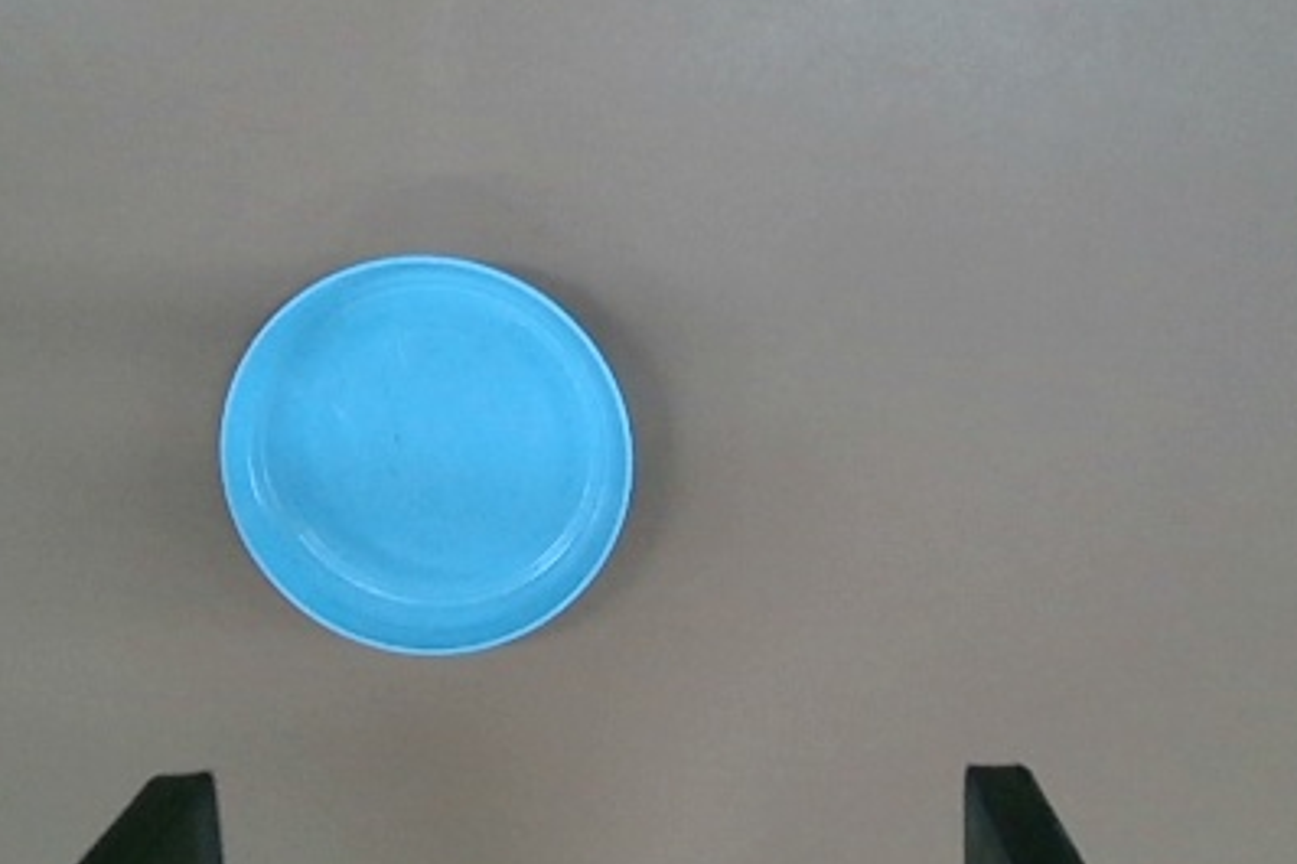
(1) Tell me if the blue plate would slide into a 9 cm opening without touching the sides. Answer yes or no.
Solution: No.
(2) Depth estimate for the blue plate, please. (in centimeters)
Solution: Roughly 62.5 cm.
